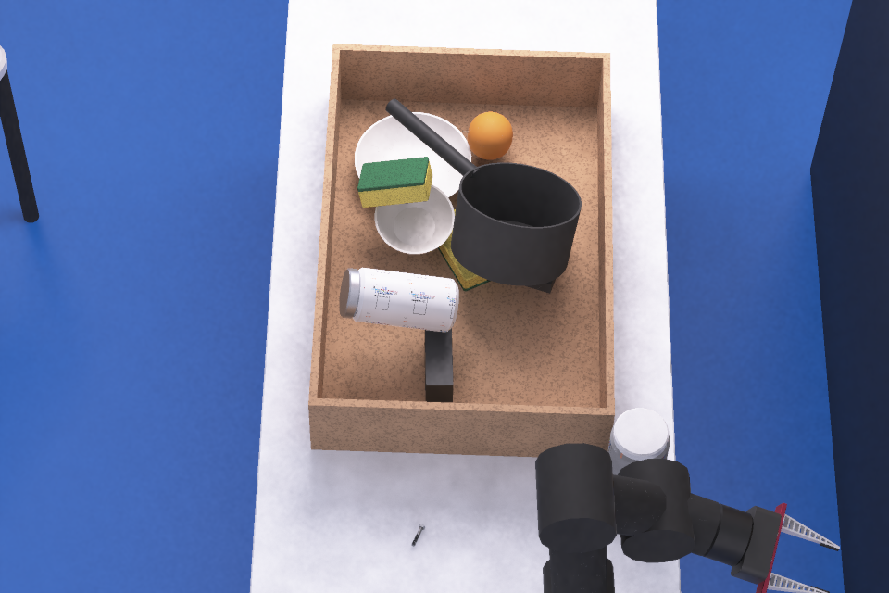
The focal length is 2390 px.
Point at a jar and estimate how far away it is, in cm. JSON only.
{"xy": [399, 299], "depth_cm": 318.9}
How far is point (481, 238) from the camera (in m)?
3.231
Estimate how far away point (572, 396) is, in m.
3.267
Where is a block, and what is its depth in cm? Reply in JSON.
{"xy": [438, 366], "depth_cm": 323.0}
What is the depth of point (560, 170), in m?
3.471
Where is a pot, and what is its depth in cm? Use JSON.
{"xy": [507, 203], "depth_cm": 337.2}
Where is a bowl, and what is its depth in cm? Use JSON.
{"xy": [417, 223], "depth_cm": 337.5}
